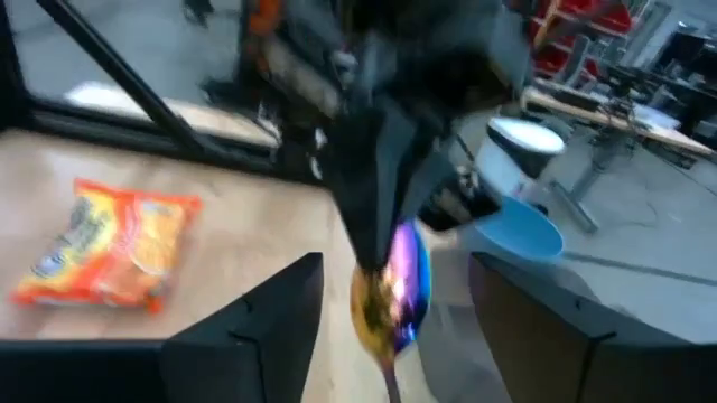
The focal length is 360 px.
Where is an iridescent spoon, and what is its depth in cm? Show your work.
Pixel: (389, 290)
Opposite edges: (351, 312), (425, 312)
Span in the image = 425 − 351 = 74 px
Physical span ≈ 3.3 cm
Depth = focal length × physical span / span in the image = 360 × 3.3 / 74 = 16.1 cm
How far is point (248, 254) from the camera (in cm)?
40.8
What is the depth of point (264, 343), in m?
0.060
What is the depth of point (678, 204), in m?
3.591
